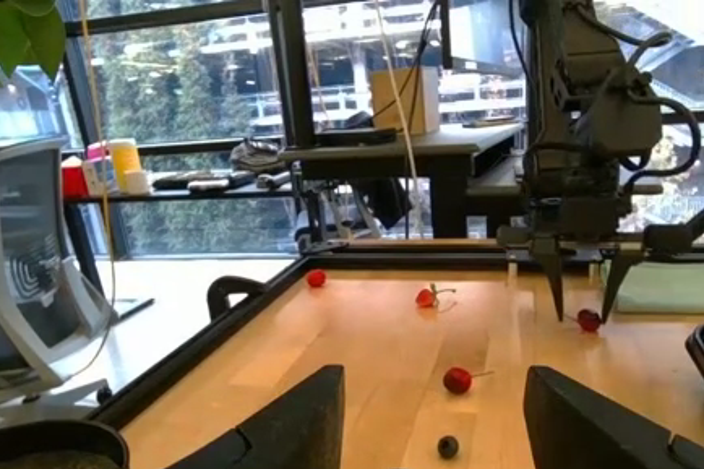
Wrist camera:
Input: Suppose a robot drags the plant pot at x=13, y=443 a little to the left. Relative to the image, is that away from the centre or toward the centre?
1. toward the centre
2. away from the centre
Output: 2.
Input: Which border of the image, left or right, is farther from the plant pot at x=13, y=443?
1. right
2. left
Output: 1.
